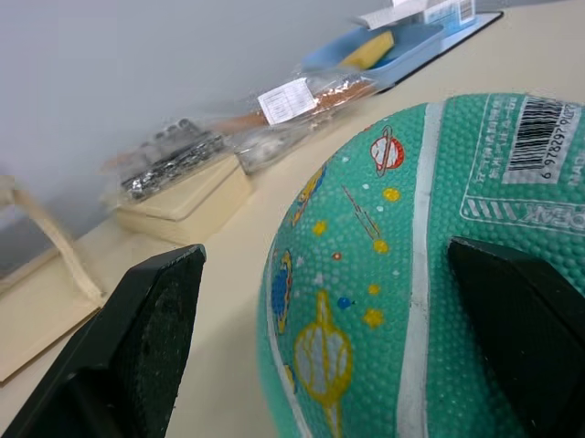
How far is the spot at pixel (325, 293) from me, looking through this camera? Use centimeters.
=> Roughly 9.7 cm from the viewpoint.
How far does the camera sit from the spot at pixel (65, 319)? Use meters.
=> The depth is 0.355 m.
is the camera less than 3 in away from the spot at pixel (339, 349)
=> No
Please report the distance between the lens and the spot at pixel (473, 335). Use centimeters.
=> Looks like 8.6 cm.
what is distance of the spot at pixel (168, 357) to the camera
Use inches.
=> The spot at pixel (168, 357) sits about 2.9 in away.
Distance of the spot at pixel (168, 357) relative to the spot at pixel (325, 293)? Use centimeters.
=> Around 4.2 cm, point to point.
